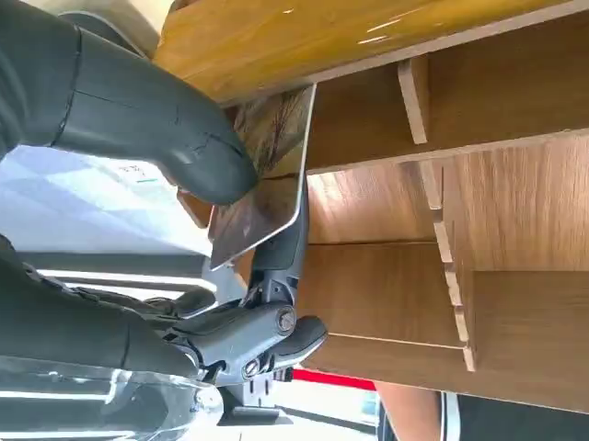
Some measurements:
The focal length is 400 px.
(1) Depth reading at the spot at pixel (171, 208)? A rough figure will do.
Solution: approximately 2.8m
(2) Are the camera and the spot at pixel (38, 153) separated by more than 5m? True or false?
Solution: false
(3) Give the depth of the spot at pixel (43, 260) relative to the camera. A rough figure will do.
Solution: approximately 4.8m
(4) What depth does the camera see the spot at pixel (274, 418) at? A rough figure will do.
Solution: approximately 1.3m
(5) How much distance separates the camera from the spot at pixel (259, 392)? A rough figure will do.
Solution: approximately 1.3m
(6) Give me the range from the camera to the spot at pixel (20, 153). A rough figure will do.
Solution: approximately 2.2m
